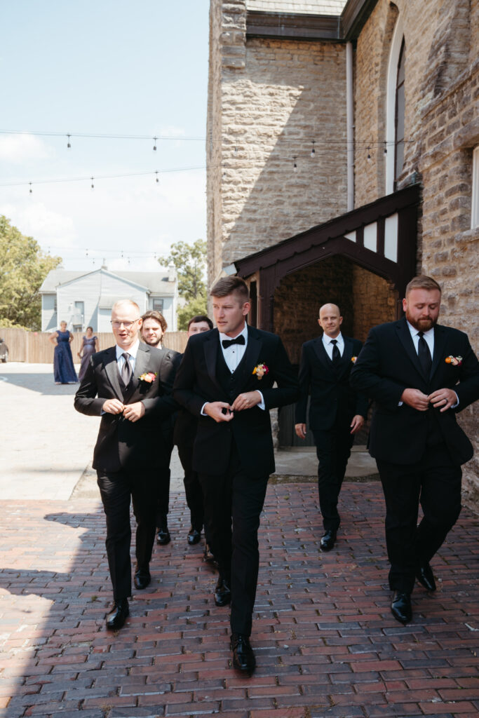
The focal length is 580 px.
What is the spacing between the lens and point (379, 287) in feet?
41.5

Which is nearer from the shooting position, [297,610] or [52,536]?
[297,610]

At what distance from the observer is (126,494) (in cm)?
397

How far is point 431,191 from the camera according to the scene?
23.9ft

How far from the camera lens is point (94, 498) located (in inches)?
274

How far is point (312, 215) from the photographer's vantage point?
13789 millimetres

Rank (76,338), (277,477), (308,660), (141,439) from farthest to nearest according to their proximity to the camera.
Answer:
(76,338) → (277,477) → (141,439) → (308,660)

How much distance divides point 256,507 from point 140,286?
50942 millimetres

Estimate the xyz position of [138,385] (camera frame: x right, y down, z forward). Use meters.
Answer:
(-0.70, 0.19, 4.04)

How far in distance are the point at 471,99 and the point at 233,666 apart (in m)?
5.82

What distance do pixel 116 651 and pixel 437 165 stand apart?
21.0 feet

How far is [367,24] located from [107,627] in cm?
1327

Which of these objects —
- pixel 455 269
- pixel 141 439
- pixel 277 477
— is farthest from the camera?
pixel 277 477

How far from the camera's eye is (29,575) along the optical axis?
4.68 m

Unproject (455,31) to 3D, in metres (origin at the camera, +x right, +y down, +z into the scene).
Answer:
(2.75, -4.17, 7.39)

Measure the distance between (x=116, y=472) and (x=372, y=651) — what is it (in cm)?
196

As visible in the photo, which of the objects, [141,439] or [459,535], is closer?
[141,439]

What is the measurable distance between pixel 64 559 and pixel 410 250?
6439mm

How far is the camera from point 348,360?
5.52 m

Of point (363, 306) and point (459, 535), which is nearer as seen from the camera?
point (459, 535)

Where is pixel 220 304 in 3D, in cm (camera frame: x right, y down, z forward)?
(-11, -33, 351)

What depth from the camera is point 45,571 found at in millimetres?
4762

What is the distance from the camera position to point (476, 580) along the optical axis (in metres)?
4.46
